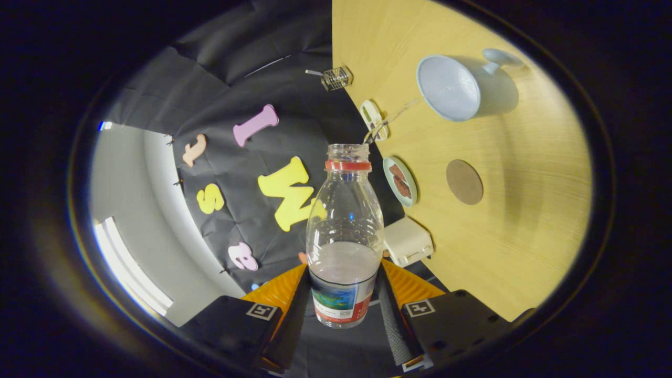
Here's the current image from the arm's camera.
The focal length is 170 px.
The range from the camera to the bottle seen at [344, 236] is 10.2 cm.
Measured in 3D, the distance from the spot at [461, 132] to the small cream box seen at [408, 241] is 45.9 cm.
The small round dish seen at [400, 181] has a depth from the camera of 62.3 cm.
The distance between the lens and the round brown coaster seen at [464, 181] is 29.8 cm.
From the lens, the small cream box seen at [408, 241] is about 56.4 cm away.
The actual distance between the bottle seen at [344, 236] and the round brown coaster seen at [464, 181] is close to 33.2 cm.
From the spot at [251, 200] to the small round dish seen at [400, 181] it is 80.5 cm.
